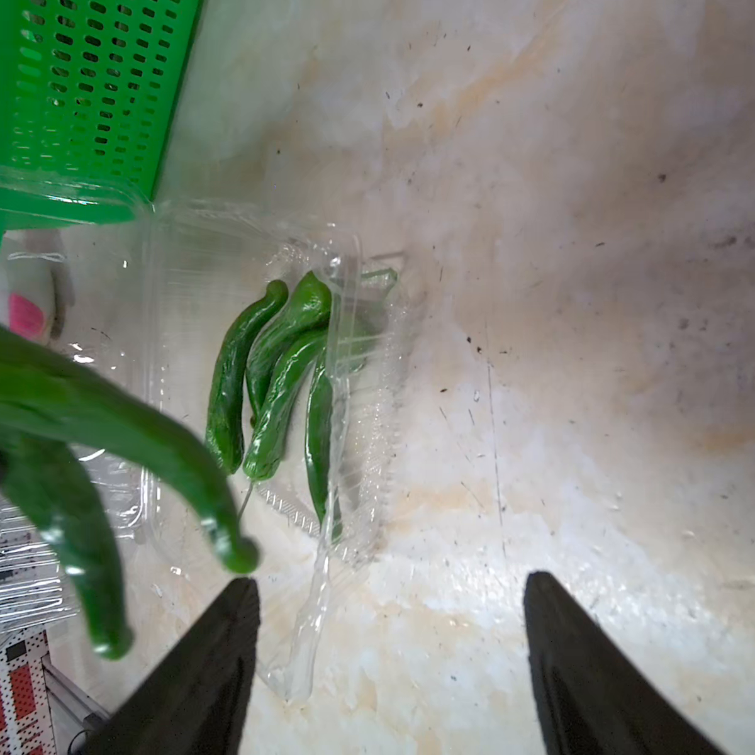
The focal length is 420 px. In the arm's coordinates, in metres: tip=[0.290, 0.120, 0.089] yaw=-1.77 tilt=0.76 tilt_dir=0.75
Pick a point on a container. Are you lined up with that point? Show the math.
Container: pixel (367, 367)
Where the gripper would land if lowered vertically: (520, 506)
Gap right in the image: about -0.072 m
Gap up in the image: about 0.048 m
Image right, in the arm's axes = (cos(yaw), sin(yaw)) = (cos(-1.77), sin(-1.77)) = (-0.198, -0.980)
Image up, in the arm's axes = (-sin(yaw), cos(yaw)) = (0.980, -0.198)
Move = gap right * image right + gap up * image up = -0.072 * (-0.198, -0.980) + 0.048 * (0.980, -0.198) = (0.061, 0.061) m
Goal = tip + move = (0.290, 0.120) + (0.061, 0.061) = (0.351, 0.181) m
Length of the move = sqrt(0.061^2 + 0.061^2) = 0.086 m
Lined up (within 0.02 m)? 0.086 >= 0.02, so no
